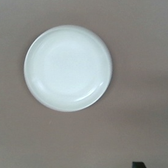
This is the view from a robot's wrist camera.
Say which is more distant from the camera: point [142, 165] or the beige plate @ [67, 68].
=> the beige plate @ [67, 68]
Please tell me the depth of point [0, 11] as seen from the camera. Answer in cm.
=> 52.4 cm
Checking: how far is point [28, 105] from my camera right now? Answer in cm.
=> 58.9 cm
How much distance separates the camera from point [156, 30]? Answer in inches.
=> 21.1 in
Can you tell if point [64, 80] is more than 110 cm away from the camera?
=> no
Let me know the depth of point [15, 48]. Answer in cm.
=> 54.9 cm
